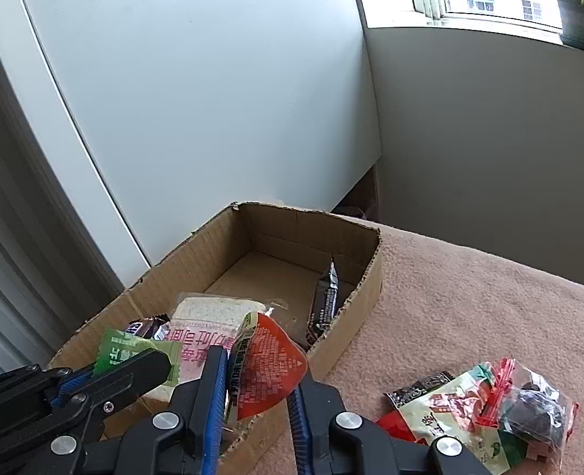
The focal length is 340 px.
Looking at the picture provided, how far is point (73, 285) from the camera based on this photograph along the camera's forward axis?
38.2cm

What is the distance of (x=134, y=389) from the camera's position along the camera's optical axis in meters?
0.119

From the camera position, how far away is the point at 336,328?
19.9 centimetres

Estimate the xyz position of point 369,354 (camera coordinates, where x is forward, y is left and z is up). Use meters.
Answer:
(0.239, -0.061, -0.087)

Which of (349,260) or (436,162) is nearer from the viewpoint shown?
(349,260)

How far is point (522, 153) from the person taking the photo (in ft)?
1.853

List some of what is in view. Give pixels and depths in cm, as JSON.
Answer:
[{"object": "orange-red jelly cup", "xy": [266, 369], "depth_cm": 9.5}, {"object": "pink tablecloth", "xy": [522, 320], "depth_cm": 22.8}, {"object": "white cabinet", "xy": [195, 90], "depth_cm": 34.3}, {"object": "green packet", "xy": [122, 352], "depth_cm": 13.4}]

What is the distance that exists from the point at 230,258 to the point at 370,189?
0.593 meters

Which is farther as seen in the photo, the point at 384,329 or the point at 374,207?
the point at 374,207

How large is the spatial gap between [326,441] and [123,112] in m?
0.319

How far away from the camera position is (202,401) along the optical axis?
0.079 m

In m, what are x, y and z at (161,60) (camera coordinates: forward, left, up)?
(0.297, 0.129, 0.190)

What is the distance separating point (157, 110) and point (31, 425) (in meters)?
0.310

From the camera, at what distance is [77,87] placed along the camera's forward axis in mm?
234

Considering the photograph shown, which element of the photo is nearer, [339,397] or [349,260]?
[339,397]

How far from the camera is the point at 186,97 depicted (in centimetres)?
33.5

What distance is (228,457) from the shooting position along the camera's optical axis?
0.449ft

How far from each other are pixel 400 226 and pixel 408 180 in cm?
14.1
